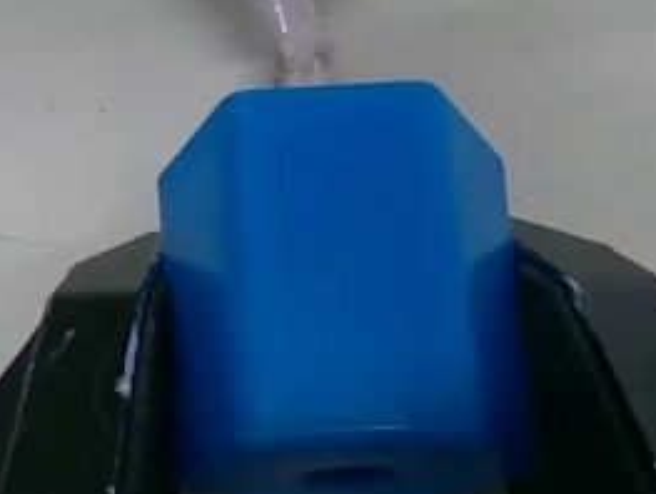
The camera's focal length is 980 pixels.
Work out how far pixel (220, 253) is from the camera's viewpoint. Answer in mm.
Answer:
It's roughly 76 millimeters from the lens.
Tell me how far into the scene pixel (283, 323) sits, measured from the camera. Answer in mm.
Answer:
The depth is 74 millimeters.
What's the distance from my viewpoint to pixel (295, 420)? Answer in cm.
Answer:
Looks like 7.1 centimeters.
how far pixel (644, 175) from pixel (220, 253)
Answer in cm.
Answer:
Estimated: 5.3 centimeters.
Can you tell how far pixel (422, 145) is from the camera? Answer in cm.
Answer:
That's 7.8 centimeters.
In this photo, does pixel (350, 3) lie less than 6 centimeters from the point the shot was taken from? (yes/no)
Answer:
No.
